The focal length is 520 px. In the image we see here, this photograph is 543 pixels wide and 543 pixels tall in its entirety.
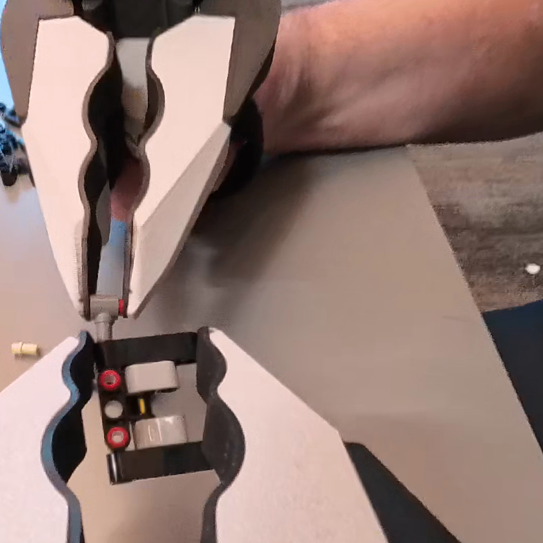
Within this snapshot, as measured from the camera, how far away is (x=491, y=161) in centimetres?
174.1

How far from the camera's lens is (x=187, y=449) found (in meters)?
0.136

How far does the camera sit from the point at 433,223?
29.9 centimetres

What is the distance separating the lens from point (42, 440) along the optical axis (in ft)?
0.269

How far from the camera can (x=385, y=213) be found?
0.304 metres

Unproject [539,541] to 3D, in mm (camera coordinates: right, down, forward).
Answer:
(84, 89, 178)

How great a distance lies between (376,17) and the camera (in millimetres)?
322

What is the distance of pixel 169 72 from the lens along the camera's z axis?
0.575 feet

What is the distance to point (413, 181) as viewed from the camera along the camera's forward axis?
1.069 feet

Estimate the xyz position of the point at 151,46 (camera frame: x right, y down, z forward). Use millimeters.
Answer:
(-40, -68, 180)

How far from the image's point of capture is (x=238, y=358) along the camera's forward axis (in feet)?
0.385
